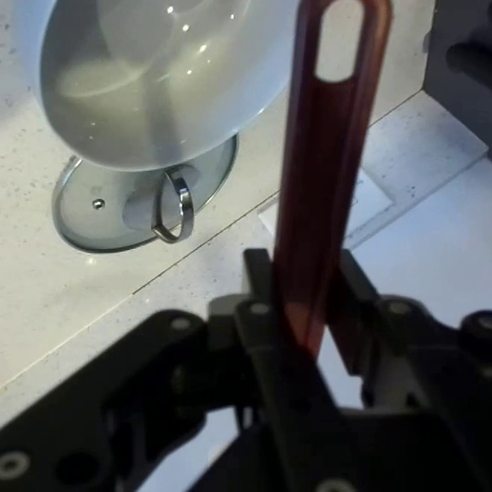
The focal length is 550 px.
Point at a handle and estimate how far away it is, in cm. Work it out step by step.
Position in the image: (329, 128)
Opposite edges: (284, 152), (359, 167)
Span in the image = √((359 − 284)² + (167 − 152)²) = 76 px
Physical span ≈ 1.8 cm
Distance = focal length × physical span / span in the image = 550 × 1.8 / 76 = 13.0 cm
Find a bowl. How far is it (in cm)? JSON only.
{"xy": [162, 90], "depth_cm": 37.3}
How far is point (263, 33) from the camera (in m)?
0.35
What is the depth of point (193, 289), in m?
0.61
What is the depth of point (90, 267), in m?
0.53
